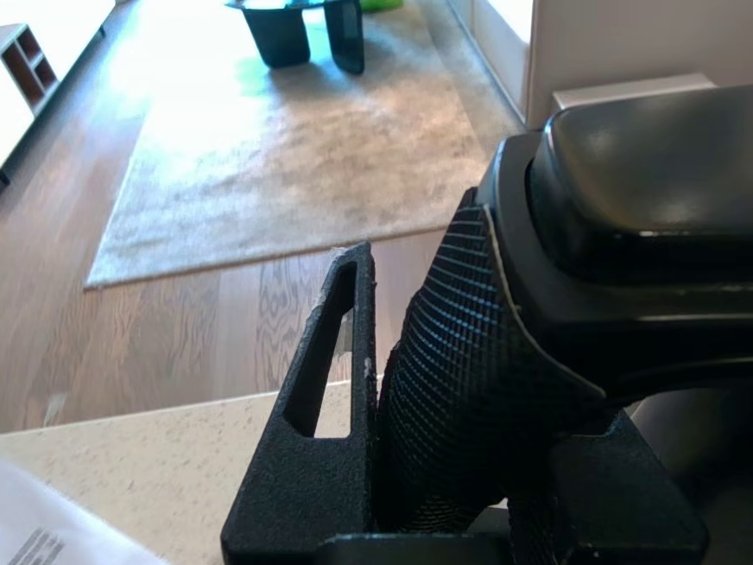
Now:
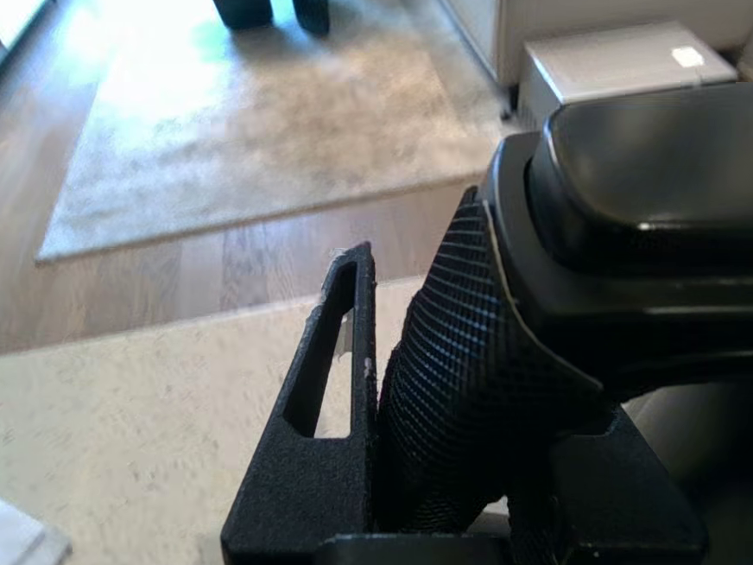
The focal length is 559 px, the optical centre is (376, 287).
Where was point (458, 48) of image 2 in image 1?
[488, 89]
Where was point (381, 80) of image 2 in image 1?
[413, 119]
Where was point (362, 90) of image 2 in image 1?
[394, 128]
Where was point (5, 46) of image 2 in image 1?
[59, 79]
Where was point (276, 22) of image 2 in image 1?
[313, 60]
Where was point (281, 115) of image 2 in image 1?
[317, 151]
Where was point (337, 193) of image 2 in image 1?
[369, 229]
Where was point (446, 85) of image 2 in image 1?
[476, 125]
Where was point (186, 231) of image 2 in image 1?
[224, 263]
